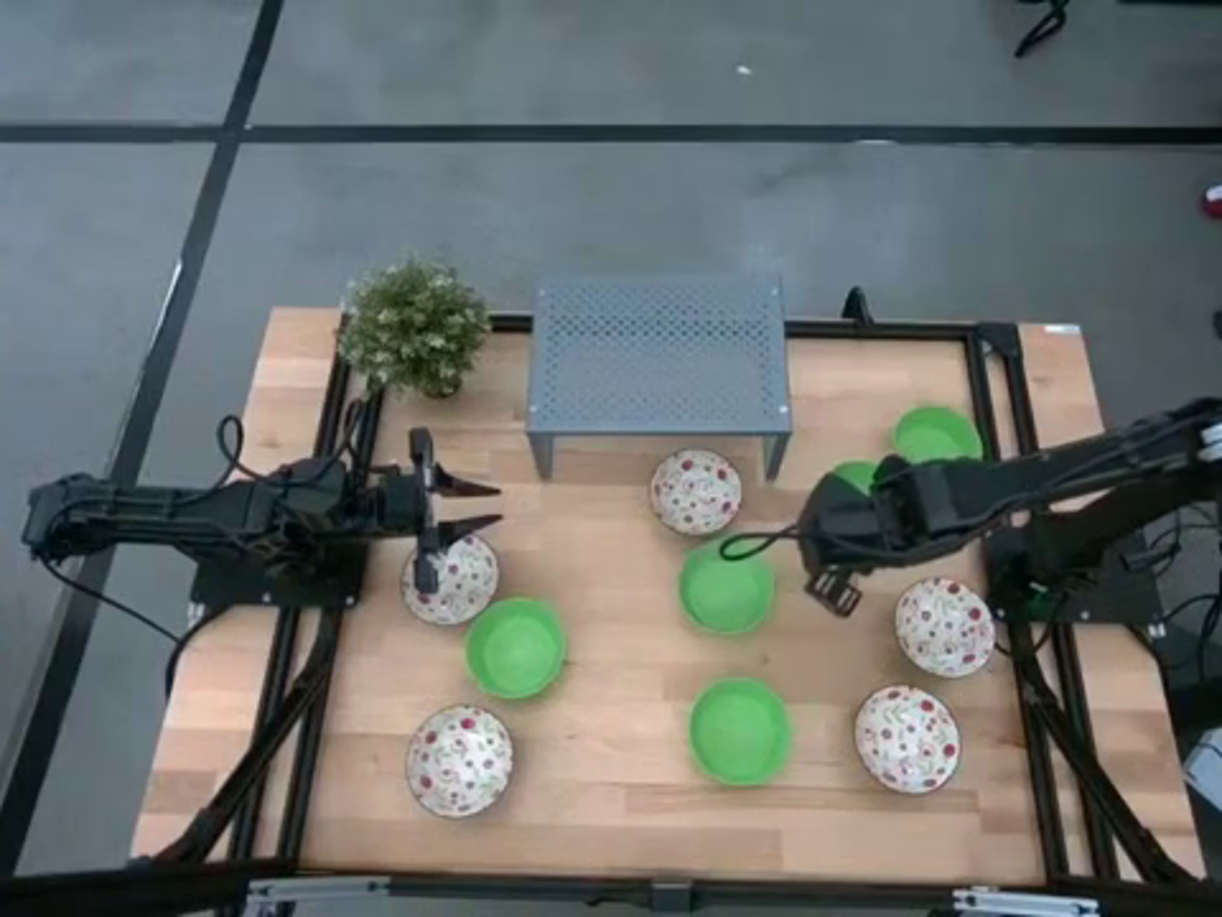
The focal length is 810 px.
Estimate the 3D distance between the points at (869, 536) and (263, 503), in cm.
63.1
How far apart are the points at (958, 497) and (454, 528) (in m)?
0.526
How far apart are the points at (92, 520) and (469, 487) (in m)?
0.389
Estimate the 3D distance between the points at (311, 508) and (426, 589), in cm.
14.7
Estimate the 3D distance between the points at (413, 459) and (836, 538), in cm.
47.1
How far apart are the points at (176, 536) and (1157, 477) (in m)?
0.986
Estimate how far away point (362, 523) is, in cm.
87.7
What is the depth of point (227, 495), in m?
0.872
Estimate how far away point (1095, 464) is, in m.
0.678
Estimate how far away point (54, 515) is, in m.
0.889
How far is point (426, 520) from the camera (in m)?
0.908
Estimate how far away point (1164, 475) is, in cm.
66.0
